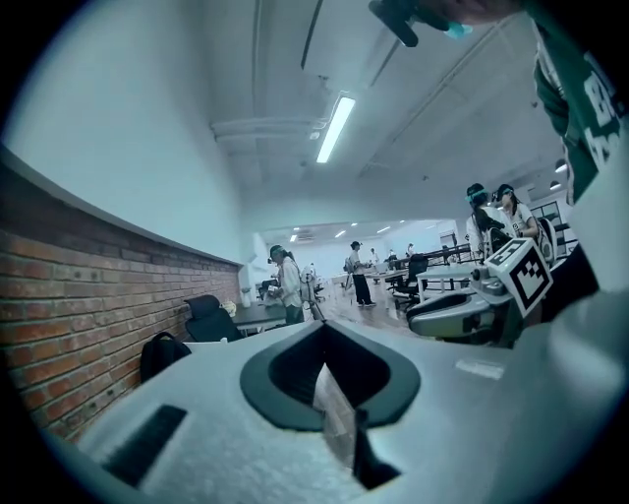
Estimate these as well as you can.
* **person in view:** Yes
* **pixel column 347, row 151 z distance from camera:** 265 cm
